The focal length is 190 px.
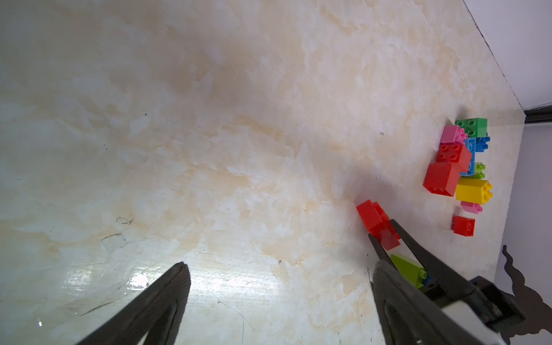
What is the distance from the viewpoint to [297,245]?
0.213 m

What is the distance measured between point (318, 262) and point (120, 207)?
201 mm

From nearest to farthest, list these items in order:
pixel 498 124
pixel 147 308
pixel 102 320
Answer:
pixel 147 308
pixel 102 320
pixel 498 124

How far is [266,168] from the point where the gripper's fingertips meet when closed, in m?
0.107

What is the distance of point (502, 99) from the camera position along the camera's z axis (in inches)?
18.14

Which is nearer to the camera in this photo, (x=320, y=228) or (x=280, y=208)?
(x=280, y=208)

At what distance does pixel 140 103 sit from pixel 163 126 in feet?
0.068

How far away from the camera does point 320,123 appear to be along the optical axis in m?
0.217

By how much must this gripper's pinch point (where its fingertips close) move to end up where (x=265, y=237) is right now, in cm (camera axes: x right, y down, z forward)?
(-1.3, 1.8, 9.9)

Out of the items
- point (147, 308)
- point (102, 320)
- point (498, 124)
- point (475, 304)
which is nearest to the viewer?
point (147, 308)

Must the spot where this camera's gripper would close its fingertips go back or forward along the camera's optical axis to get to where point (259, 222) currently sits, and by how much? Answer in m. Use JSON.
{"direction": "forward", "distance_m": 0.095}

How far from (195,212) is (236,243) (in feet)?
0.155

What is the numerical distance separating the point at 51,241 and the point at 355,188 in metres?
0.277

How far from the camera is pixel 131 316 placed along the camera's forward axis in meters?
0.062

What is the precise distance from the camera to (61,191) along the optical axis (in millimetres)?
125

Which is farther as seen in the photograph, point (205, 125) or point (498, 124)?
point (498, 124)

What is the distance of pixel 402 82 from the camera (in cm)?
28.0

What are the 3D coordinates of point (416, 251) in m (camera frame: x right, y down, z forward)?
(0.141, 0.082, 0.197)

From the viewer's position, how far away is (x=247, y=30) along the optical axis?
0.173 meters

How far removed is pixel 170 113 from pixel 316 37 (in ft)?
0.541

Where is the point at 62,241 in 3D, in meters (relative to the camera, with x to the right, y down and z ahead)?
(-0.142, 0.047, 0.127)

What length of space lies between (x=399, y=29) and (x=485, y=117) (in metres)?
0.336

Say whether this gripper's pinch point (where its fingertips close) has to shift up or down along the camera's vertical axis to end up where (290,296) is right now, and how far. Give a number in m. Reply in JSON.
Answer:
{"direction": "down", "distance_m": 0.086}

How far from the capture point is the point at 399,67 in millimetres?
275

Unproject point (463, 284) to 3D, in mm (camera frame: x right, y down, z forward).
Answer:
(164, 99, 171)

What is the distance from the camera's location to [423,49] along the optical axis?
0.981 ft
